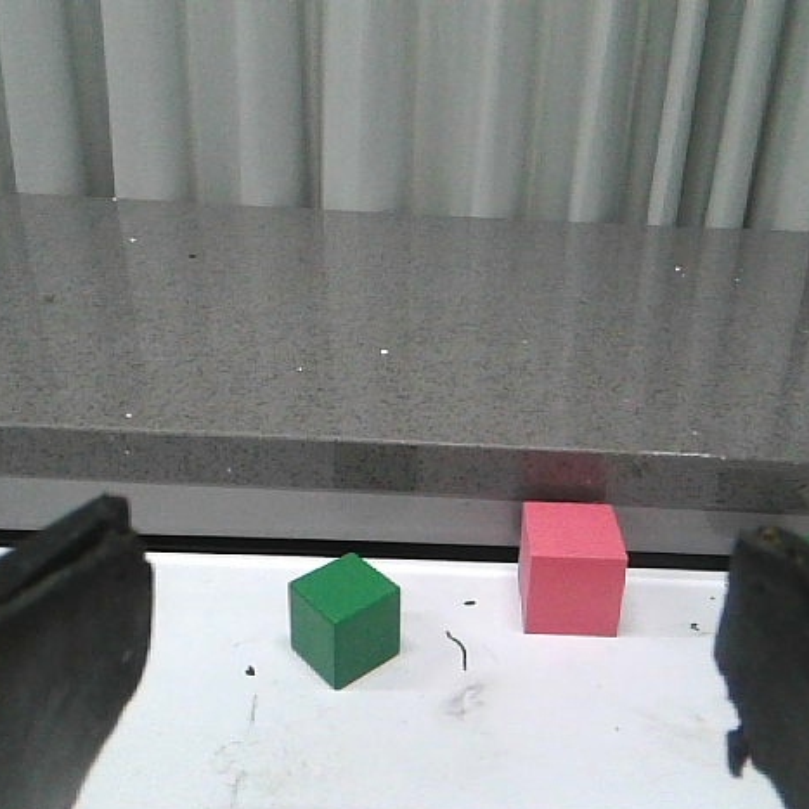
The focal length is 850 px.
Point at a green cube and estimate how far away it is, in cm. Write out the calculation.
Position in the image: (345, 607)
Endpoints: (293, 648), (397, 585)
Size in the image = √((397 − 293)² + (648 − 585)²) = 122 px
Actual size ≈ 7.4 cm
Distance from the camera = focal length × actual size ÷ size in the image = 850 × 7.4 ÷ 122 = 51.6 cm
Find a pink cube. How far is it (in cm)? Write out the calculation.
Position in the image: (574, 558)
Endpoints: (570, 632), (574, 504)
Size in the image = √((574 − 570)² + (632 − 504)²) = 128 px
Actual size ≈ 8.0 cm
Distance from the camera = focal length × actual size ÷ size in the image = 850 × 8.0 ÷ 128 = 53.1 cm
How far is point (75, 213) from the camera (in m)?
1.035
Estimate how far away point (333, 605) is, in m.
0.480
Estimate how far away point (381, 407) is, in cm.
60.5
